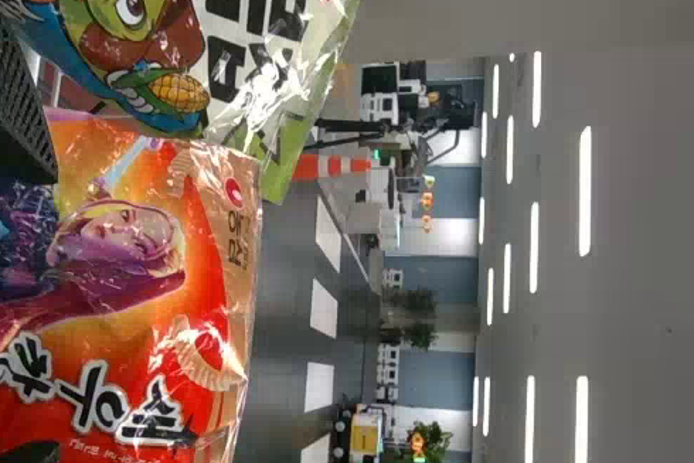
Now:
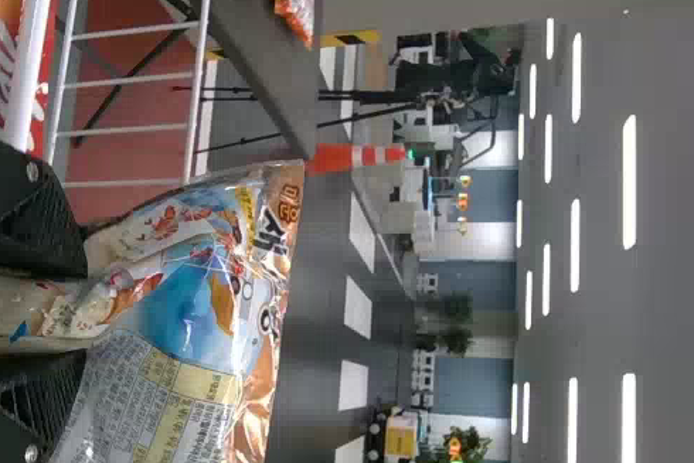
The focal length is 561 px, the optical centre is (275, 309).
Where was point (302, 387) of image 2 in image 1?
[269, 388]
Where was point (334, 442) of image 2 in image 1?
[300, 442]
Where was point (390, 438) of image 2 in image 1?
[355, 436]
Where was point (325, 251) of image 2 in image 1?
[292, 253]
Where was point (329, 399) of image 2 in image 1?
[295, 400]
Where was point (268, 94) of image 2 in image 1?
hidden
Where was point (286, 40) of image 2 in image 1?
hidden
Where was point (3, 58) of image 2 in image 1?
out of view
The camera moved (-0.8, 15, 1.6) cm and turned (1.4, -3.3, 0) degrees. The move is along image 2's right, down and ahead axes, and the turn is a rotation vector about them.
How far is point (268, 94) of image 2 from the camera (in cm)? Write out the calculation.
In image 1: hidden, so can't triangulate
Depth by eye ≈ 116.8 cm
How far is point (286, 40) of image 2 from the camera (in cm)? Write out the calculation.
In image 1: hidden, so can't triangulate
Depth by eye ≈ 123.3 cm
